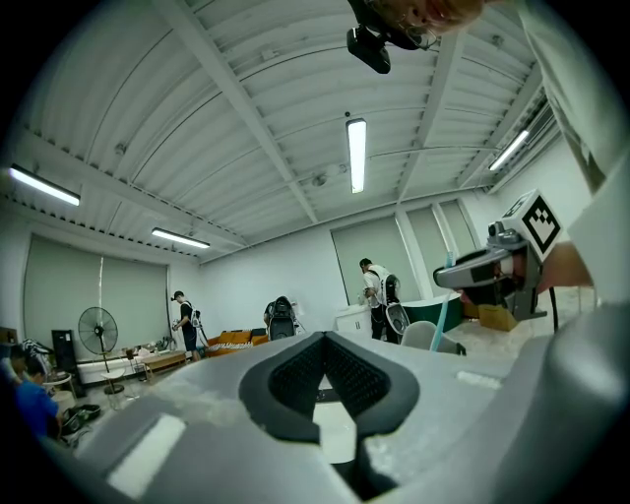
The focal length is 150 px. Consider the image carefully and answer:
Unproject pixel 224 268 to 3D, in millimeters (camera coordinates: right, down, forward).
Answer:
(-2453, 384, 3571)

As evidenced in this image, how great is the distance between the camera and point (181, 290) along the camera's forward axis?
303.0 centimetres

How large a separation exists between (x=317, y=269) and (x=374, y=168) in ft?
7.087

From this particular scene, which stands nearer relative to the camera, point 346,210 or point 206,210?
point 206,210

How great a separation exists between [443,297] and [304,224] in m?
3.071

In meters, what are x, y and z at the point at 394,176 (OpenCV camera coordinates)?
(1.348, -1.357, 2.270)

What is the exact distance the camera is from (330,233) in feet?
10.537

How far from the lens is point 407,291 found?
107.52 inches

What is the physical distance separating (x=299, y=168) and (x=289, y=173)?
0.878 feet

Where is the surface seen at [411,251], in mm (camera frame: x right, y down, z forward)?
(1919, -47, 2724)

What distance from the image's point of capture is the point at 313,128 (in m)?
1.284

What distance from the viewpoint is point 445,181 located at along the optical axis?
2.466 meters

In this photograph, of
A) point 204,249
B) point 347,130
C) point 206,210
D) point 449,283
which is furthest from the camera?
point 204,249

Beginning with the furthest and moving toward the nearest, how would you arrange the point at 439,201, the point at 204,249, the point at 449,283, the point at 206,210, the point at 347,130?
1. the point at 204,249
2. the point at 439,201
3. the point at 206,210
4. the point at 347,130
5. the point at 449,283

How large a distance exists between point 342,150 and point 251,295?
339.4 centimetres

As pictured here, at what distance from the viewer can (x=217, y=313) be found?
11.108 feet

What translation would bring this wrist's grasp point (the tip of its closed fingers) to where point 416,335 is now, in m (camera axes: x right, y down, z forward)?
(0.815, 0.622, 0.896)

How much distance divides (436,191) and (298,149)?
296.4 centimetres

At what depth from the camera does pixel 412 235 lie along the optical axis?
9.103 feet

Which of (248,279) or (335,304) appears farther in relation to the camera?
(248,279)

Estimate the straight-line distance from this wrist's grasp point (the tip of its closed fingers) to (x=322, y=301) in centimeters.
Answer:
301.6

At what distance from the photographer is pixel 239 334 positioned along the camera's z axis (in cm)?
295.1

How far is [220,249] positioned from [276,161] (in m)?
3.023

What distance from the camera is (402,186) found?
2429 millimetres

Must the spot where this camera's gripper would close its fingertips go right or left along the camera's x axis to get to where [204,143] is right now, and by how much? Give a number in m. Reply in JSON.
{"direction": "left", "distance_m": 1.162}

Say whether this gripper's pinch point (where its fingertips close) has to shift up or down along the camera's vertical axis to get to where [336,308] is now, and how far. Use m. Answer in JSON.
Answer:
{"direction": "down", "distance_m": 1.064}

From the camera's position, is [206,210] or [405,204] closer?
[206,210]
